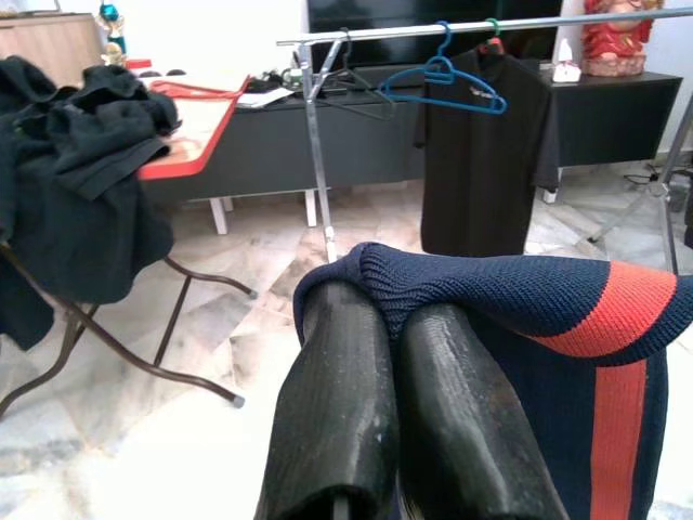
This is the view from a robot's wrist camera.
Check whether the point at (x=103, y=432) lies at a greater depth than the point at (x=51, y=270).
yes
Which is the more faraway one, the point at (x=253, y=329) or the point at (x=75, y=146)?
point at (x=253, y=329)
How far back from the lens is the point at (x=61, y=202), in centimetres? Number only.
55.0
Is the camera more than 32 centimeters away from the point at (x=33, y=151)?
yes
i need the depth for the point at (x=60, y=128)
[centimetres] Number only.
59.2
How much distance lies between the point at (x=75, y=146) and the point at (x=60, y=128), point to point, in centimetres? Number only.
7.6
